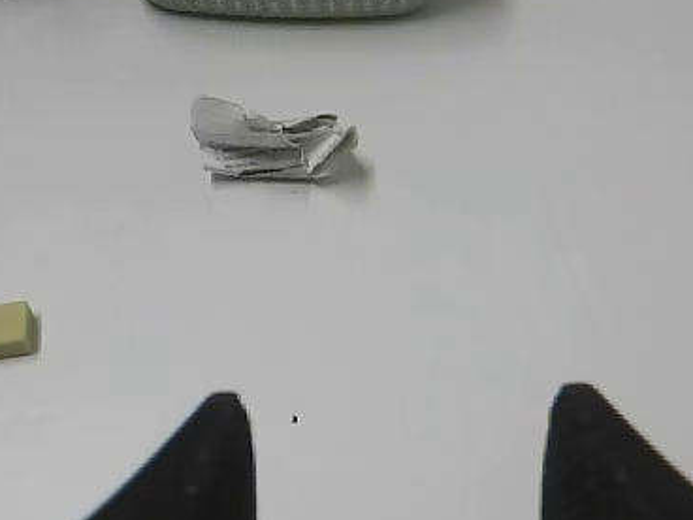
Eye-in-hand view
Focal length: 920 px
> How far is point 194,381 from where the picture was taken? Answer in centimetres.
Around 37.9 centimetres.
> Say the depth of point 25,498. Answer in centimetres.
Maybe 35.1 centimetres.
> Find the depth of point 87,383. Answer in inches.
Approximately 15.0 inches.
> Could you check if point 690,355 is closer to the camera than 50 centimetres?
yes
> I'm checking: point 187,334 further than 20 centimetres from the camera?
yes
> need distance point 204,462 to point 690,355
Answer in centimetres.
It's about 32.2 centimetres.
